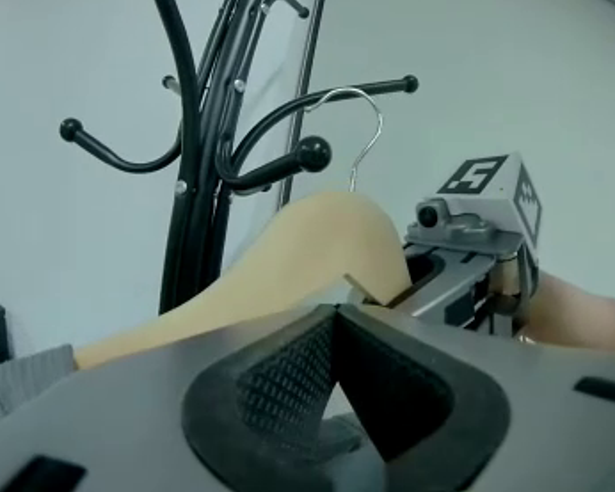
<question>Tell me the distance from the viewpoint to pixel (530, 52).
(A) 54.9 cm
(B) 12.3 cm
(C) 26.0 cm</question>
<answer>(A) 54.9 cm</answer>
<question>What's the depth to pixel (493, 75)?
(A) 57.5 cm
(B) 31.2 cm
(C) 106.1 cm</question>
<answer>(A) 57.5 cm</answer>
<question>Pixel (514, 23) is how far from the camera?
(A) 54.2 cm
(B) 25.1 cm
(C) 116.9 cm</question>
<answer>(A) 54.2 cm</answer>
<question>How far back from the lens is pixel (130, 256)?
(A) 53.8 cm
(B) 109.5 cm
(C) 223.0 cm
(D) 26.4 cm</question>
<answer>(A) 53.8 cm</answer>
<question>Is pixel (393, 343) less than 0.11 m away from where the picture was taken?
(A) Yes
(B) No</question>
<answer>(A) Yes</answer>
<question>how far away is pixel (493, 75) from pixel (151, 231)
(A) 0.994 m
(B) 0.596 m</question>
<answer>(A) 0.994 m</answer>
